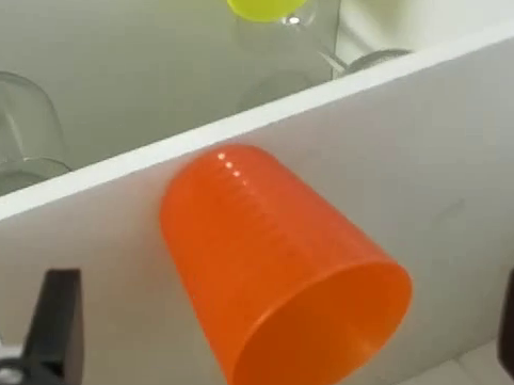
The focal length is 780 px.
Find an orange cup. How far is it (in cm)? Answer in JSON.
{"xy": [254, 247], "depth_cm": 28.1}
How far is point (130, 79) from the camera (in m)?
0.59
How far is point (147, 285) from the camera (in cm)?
36.2
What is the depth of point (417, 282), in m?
0.48
